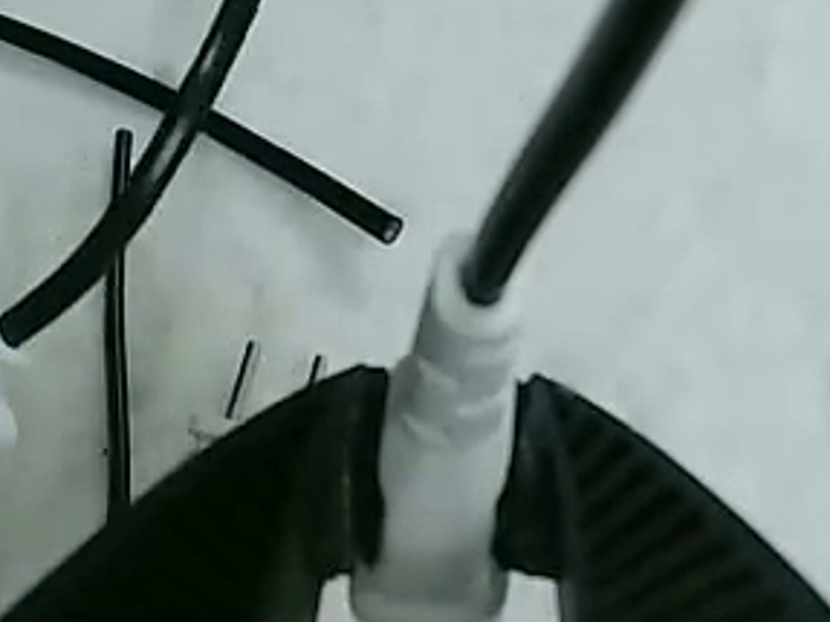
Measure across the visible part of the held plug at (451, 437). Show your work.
True size ≈ 1.3 cm
Opposite edges: (382, 426), (511, 448)
Size in pixels = √((511 - 382)² + (448 - 426)²) = 131 px
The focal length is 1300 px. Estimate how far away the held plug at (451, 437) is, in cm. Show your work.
Distance from the camera = focal length × true size / size in pixels = 1300 × 1.3 / 131 = 12.9 cm
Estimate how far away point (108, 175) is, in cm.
26.6
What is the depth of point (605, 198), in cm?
25.0
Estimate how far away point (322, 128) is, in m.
0.26
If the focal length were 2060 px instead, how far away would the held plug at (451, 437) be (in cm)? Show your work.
Distance from the camera = focal length × true size / size in pixels = 2060 × 1.3 / 131 = 20.4 cm
